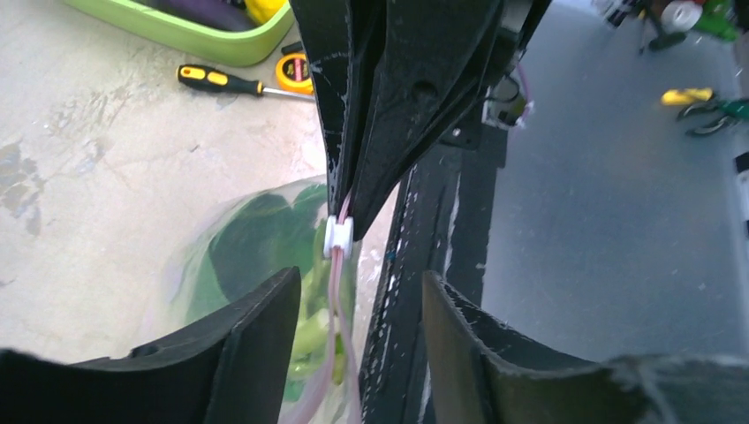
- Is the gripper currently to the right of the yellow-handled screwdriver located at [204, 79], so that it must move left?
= Yep.
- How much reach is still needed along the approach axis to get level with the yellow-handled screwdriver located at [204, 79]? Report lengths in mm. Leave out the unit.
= 354
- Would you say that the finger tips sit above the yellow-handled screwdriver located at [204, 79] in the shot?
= Nope.
